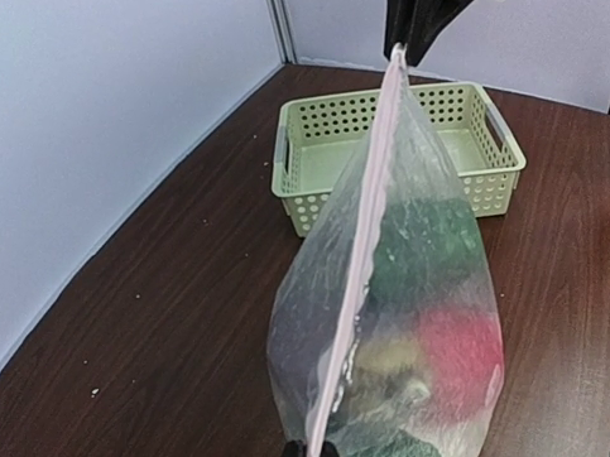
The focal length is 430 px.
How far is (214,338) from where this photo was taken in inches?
18.00

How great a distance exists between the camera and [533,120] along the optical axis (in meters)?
0.617

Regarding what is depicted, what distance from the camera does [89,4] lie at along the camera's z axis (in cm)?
50.8

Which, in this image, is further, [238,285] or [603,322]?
[238,285]

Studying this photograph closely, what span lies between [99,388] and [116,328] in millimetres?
82

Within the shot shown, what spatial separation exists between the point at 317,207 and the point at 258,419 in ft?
0.799

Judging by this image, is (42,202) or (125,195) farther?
(125,195)

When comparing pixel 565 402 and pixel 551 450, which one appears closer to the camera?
pixel 551 450

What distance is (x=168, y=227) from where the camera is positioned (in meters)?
0.601

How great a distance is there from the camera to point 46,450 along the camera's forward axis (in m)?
0.386

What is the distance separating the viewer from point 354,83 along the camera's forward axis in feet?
2.576

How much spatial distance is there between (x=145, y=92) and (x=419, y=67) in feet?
1.746

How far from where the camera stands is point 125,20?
1.873ft

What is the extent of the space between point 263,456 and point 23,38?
1.899 feet

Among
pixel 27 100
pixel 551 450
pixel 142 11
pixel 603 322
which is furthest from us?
pixel 142 11

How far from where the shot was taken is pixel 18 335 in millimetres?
520

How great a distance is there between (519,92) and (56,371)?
0.905m

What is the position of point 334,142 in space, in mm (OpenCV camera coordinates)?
(45, -134, 650)

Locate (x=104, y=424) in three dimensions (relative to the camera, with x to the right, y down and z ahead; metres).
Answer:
(-0.224, 0.217, 0.402)

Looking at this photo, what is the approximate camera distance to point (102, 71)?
564 mm

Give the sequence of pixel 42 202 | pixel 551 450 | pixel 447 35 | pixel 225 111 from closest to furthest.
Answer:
pixel 551 450, pixel 42 202, pixel 447 35, pixel 225 111

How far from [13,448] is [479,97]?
774 mm

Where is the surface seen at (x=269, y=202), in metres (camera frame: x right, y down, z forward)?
(-0.049, -0.036, 0.593)
